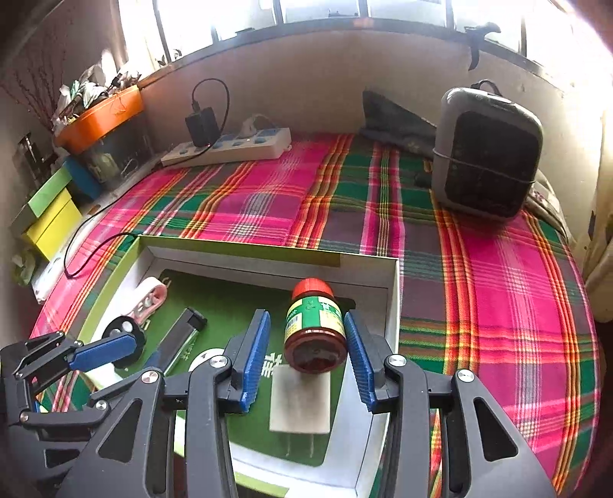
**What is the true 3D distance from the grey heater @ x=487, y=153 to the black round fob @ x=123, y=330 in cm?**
The grey heater @ x=487, y=153 and the black round fob @ x=123, y=330 sit about 34.9 cm from each other.

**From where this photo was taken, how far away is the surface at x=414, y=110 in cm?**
From the viewpoint of this photo, the surface at x=414, y=110 is 29.1 cm away.

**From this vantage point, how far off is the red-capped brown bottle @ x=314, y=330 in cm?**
The scene depth at the red-capped brown bottle @ x=314, y=330 is 10.3 cm.

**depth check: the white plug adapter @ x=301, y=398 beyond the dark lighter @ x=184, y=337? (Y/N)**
N

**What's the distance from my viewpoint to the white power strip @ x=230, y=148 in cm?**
The white power strip @ x=230, y=148 appears at a camera distance of 33.2 cm.

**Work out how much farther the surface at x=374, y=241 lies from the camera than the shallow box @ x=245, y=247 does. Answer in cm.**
Compared with the shallow box @ x=245, y=247, the surface at x=374, y=241 is farther from the lens by 3.2 cm.

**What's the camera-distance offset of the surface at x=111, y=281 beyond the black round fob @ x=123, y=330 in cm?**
The camera's distance to the surface at x=111, y=281 is greater than its distance to the black round fob @ x=123, y=330 by 2.2 cm.

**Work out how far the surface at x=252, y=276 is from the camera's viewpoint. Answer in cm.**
Along the camera's viewing axis, the surface at x=252, y=276 is 18.4 cm out.

